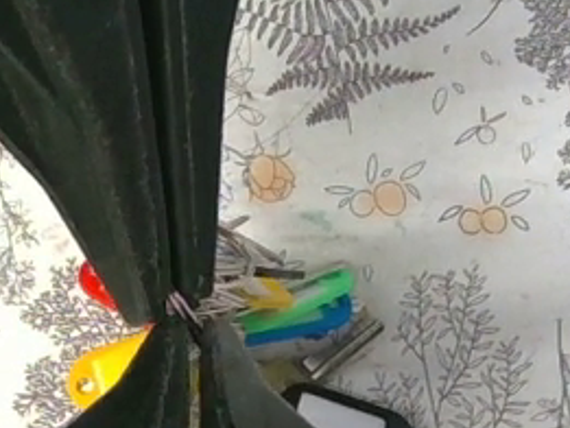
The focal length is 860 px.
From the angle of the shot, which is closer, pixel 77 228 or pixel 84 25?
pixel 84 25

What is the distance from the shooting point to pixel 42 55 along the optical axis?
106 mm

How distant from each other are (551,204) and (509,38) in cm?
6.4

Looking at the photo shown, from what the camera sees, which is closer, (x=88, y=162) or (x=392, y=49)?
(x=88, y=162)

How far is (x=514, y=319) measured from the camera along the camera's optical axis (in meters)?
0.301

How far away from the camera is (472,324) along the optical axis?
301mm

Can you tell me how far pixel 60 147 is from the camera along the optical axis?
12.9 centimetres

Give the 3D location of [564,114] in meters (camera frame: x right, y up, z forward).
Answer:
(0.099, 0.035, 0.317)

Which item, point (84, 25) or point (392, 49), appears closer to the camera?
point (84, 25)

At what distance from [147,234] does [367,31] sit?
0.730ft

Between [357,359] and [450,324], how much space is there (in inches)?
1.36

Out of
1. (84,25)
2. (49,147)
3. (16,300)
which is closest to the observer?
(84,25)

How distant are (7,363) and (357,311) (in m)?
0.128

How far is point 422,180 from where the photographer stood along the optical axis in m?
0.314

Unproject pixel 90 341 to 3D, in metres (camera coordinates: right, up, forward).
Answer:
(-0.071, -0.047, 0.306)

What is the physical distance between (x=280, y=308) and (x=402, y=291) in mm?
49

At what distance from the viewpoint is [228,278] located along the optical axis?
0.933ft

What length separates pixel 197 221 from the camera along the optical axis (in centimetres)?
12.7

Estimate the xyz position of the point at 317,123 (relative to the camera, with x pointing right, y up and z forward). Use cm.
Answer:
(1.1, 3.3, 32.0)

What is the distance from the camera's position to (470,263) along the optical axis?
0.306 meters

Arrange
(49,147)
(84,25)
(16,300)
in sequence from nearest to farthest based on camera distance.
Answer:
(84,25) < (49,147) < (16,300)

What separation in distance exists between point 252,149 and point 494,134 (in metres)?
0.087

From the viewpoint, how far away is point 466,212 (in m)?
0.310
